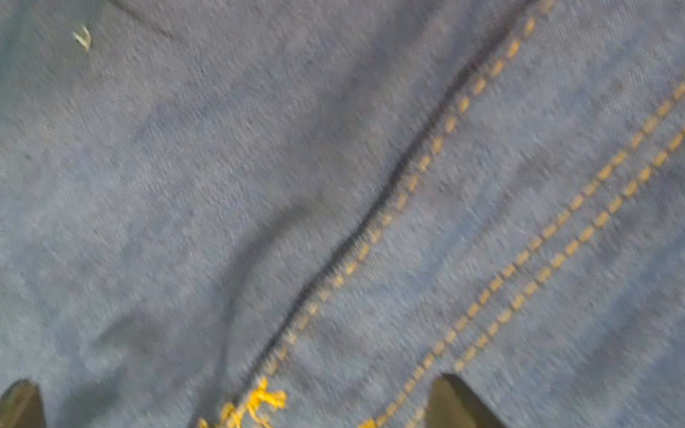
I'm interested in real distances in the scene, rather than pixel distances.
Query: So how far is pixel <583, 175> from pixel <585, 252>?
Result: 2 centimetres
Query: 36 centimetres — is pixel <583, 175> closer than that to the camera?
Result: Yes
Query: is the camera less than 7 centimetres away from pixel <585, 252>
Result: No
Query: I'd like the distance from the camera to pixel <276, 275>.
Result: 17 centimetres
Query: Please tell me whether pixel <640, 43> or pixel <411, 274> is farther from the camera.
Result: Pixel <411, 274>
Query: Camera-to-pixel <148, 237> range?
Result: 17 centimetres
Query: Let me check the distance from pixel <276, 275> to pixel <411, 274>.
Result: 4 centimetres
